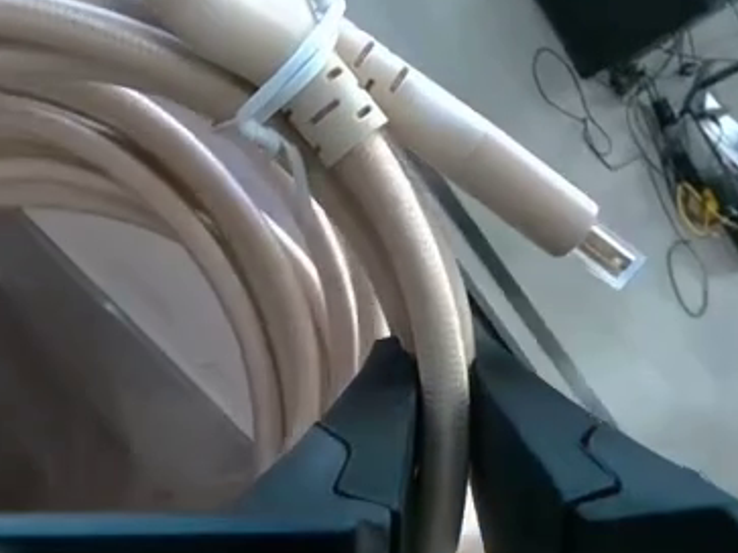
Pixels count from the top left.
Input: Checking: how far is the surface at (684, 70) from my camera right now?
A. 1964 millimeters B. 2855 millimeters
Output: B. 2855 millimeters
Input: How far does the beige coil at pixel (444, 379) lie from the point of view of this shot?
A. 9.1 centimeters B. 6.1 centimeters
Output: A. 9.1 centimeters
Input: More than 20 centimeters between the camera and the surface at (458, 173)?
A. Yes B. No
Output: B. No
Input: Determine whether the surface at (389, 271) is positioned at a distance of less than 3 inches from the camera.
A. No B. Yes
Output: A. No
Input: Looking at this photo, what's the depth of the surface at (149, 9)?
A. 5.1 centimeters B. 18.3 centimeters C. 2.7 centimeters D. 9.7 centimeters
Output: D. 9.7 centimeters
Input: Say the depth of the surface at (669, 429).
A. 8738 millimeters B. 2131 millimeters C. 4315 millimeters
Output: B. 2131 millimeters
